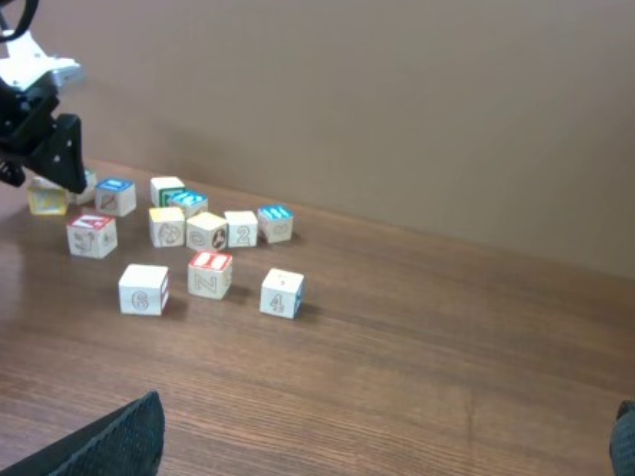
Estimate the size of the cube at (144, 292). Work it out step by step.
Actual size ≈ 3.9 cm
Opposite edges: (144, 265), (144, 314)
Apparent size = 314 − 265 = 49 px
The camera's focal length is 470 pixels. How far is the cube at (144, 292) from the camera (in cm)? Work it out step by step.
Distance from the camera = focal length × actual size / apparent size = 470 × 3.9 / 49 = 37.4 cm
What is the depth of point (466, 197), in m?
0.610
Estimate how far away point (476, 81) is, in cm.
54.5
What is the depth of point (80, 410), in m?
0.284
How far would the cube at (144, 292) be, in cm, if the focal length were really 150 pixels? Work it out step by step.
Distance from the camera = focal length × actual size / apparent size = 150 × 3.9 / 49 = 11.9 cm
